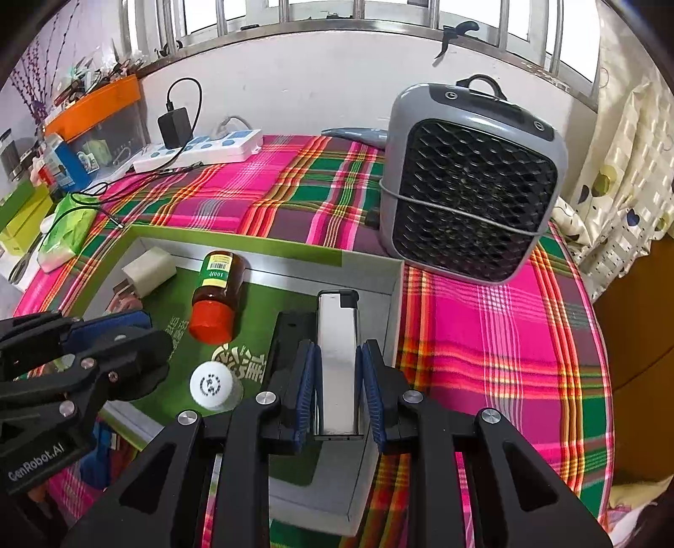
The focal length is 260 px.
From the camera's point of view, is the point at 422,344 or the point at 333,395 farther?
the point at 422,344

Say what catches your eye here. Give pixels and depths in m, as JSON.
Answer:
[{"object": "green tray", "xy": [236, 249], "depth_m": 0.173}, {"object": "white ball", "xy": [211, 384], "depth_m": 0.117}, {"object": "silver lighter", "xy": [337, 358], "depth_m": 0.115}]

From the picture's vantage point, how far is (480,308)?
0.171m

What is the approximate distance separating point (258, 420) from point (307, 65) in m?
0.539

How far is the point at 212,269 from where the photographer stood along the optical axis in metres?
0.149

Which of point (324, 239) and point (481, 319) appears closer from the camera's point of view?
point (481, 319)

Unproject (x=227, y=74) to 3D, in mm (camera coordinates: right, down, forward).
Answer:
(-225, -433, 371)

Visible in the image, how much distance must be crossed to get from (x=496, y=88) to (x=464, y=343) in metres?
0.182

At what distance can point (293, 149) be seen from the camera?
0.337 metres

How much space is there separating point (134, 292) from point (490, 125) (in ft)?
0.840

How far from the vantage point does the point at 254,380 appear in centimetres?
13.8

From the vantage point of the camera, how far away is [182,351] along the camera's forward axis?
0.147 m

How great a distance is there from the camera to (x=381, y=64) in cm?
34.2

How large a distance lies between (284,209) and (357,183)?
96mm

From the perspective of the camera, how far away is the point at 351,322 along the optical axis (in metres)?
0.128

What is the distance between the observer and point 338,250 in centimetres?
15.3

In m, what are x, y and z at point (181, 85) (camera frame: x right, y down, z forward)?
(-0.350, -0.449, 0.378)

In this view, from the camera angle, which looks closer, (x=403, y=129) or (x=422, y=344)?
(x=403, y=129)
